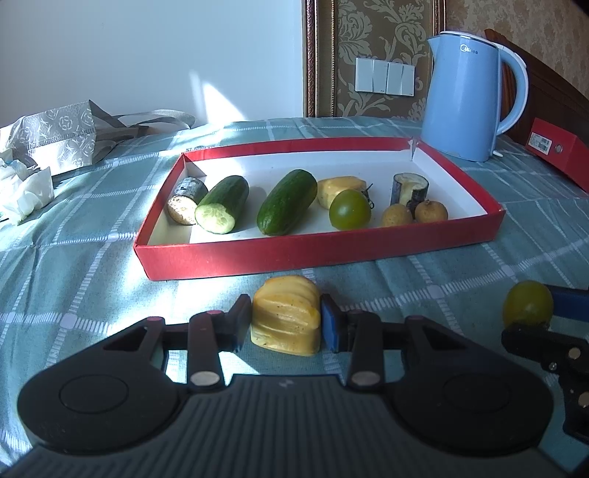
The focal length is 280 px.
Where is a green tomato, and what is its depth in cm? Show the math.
Location: (350, 206)
Endpoints: (329, 212), (370, 207)
Size in the image = √((370 - 329)² + (212 - 207)²) = 41 px
True size ≈ 3.3 cm
Distance from the camera = focal length · true size / size in the image = 280 · 3.3 / 41 = 22.5 cm
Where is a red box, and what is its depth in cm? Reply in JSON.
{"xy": [162, 246], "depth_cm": 16.6}
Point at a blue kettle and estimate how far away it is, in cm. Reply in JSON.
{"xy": [463, 125], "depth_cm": 37.4}
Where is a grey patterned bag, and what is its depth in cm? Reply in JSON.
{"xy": [72, 136], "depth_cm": 35.8}
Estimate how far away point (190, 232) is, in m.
0.232
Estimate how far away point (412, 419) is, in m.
0.042
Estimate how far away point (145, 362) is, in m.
0.061
